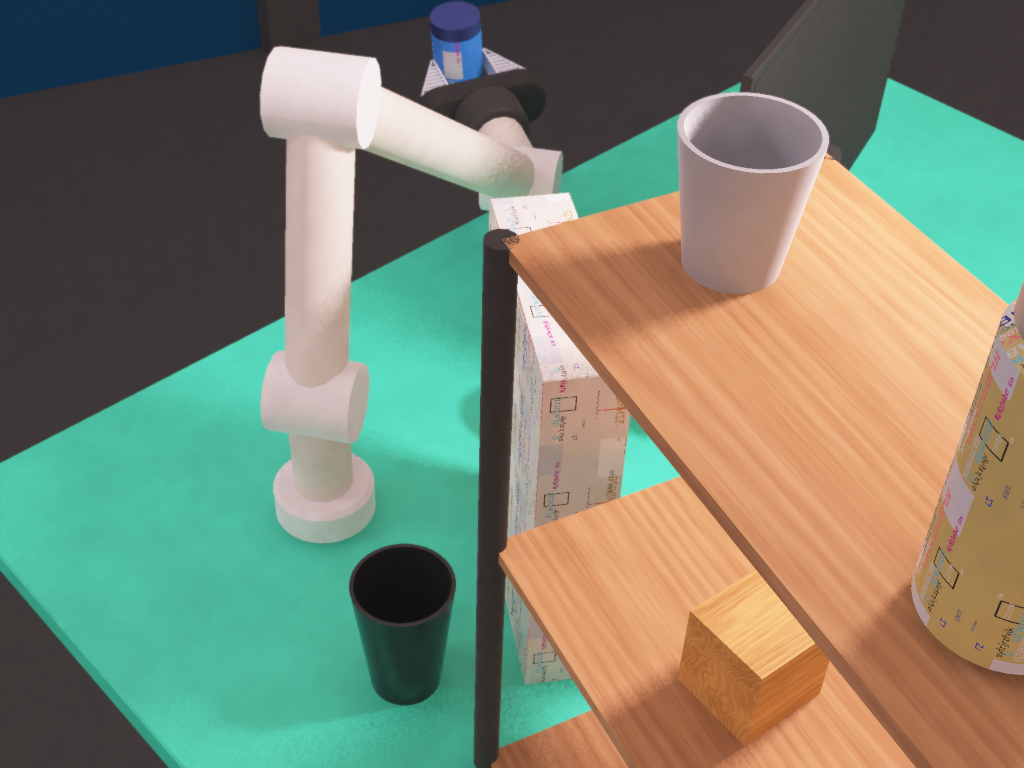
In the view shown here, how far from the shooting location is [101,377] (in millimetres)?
2674

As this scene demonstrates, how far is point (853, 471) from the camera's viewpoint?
577 mm

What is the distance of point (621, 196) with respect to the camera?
60.79 inches

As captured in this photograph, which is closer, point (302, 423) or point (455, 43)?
point (302, 423)

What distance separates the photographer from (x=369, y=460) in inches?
48.27

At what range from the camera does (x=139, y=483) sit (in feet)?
3.927

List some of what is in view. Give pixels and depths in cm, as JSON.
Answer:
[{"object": "cup", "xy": [741, 202], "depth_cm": 61.9}, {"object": "block", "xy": [749, 658], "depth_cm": 71.1}]

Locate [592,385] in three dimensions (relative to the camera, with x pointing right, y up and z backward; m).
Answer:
(0.050, -0.001, -0.854)

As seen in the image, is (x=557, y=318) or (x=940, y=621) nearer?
(x=940, y=621)

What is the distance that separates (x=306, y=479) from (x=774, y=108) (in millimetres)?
592

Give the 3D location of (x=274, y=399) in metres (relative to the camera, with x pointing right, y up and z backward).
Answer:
(-0.183, -0.012, -1.066)

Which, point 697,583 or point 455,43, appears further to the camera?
point 455,43

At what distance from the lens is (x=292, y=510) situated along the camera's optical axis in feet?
3.721

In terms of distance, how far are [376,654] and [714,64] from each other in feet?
9.604

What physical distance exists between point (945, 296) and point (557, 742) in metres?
0.488

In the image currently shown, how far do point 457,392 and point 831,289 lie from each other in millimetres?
662

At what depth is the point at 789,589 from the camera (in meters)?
0.529

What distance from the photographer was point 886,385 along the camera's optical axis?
0.618 m
